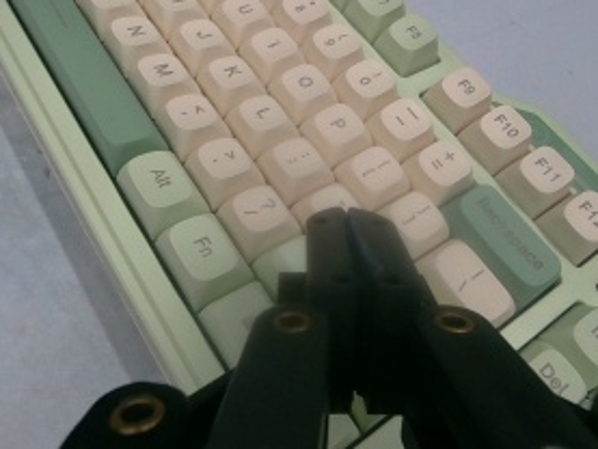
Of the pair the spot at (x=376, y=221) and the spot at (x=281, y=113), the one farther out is the spot at (x=281, y=113).
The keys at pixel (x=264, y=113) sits 144mm from the camera.
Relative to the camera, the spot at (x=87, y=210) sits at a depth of 129mm.
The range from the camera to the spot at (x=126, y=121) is 135mm.
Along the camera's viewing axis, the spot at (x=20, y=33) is 153mm out.
